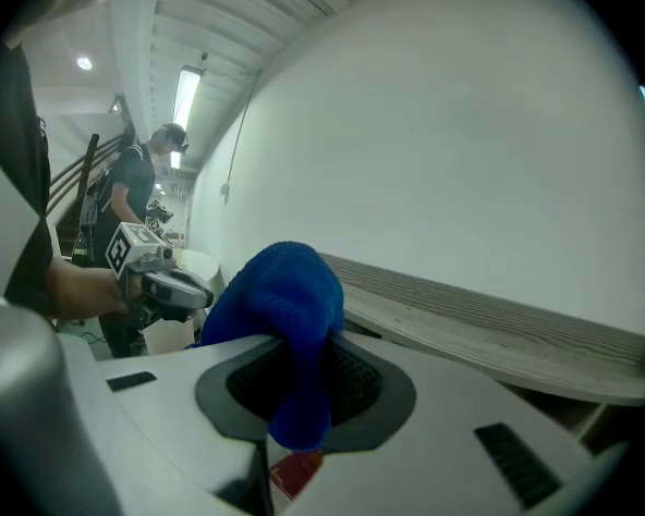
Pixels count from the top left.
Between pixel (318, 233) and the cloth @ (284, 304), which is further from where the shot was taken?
Pixel (318, 233) is more distant.
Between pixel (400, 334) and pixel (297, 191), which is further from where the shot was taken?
Pixel (297, 191) is more distant.
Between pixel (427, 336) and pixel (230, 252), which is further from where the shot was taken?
Pixel (230, 252) is more distant.
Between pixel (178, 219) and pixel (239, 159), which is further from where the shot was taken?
Pixel (178, 219) is more distant.
